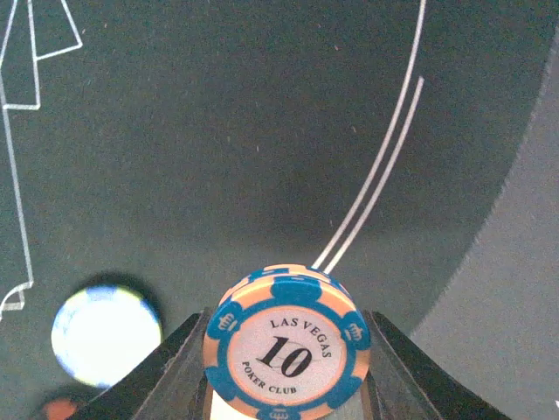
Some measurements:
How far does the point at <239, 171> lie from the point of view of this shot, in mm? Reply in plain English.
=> From the viewpoint of this photo, the point at <239, 171> is 127 mm away.
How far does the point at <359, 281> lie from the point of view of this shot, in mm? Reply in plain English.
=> From the viewpoint of this photo, the point at <359, 281> is 138 mm away.
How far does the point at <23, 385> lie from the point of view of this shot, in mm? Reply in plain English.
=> From the viewpoint of this photo, the point at <23, 385> is 136 mm away.
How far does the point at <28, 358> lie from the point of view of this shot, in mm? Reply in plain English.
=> From the viewpoint of this photo, the point at <28, 358> is 134 mm away.
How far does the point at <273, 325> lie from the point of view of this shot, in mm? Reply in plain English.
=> From the viewpoint of this photo, the point at <273, 325> is 79 mm away.
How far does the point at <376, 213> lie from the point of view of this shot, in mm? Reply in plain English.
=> From the viewpoint of this photo, the point at <376, 213> is 134 mm away.
